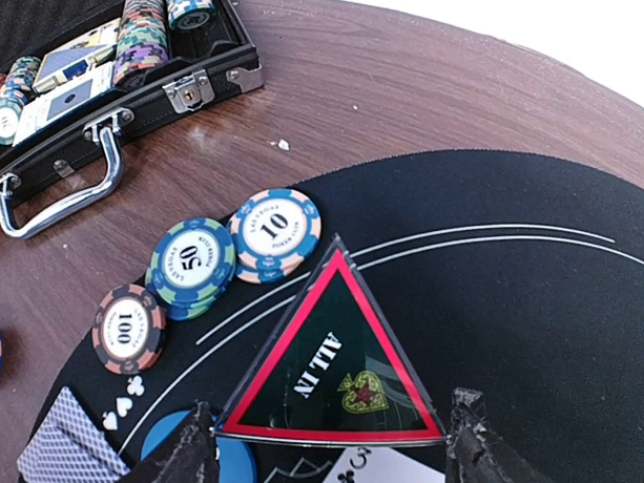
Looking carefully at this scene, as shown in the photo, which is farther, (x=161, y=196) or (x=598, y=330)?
(x=161, y=196)

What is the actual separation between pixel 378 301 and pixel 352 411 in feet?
0.190

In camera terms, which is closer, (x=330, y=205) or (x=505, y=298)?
(x=505, y=298)

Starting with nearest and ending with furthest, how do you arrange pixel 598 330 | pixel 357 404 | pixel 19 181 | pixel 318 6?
pixel 357 404, pixel 598 330, pixel 19 181, pixel 318 6

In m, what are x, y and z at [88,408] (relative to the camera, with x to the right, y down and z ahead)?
(-0.106, 0.076, 0.126)

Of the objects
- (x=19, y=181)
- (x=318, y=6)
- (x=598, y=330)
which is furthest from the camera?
(x=318, y=6)

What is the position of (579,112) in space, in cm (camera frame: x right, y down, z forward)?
(16.9, -8.4, 18.1)

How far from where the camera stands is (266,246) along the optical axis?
5.84 inches

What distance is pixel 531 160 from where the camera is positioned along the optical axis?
16.4 centimetres

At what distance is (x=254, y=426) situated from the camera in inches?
3.39

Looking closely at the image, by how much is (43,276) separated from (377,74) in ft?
0.788

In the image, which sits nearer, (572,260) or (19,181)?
(572,260)

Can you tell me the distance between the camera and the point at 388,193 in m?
0.162

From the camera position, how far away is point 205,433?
86 millimetres

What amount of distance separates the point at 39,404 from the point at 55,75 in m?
0.266

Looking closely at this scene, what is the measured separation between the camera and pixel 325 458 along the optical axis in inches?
4.44

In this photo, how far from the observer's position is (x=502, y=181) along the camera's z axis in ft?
0.524

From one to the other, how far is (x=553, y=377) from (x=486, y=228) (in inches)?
2.82

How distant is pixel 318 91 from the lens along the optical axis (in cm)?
20.5

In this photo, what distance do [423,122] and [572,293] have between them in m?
0.118

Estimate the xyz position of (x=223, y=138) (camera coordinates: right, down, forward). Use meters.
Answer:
(-0.057, -0.059, 0.195)

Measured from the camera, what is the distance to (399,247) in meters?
0.149

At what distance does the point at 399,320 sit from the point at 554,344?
0.221 ft
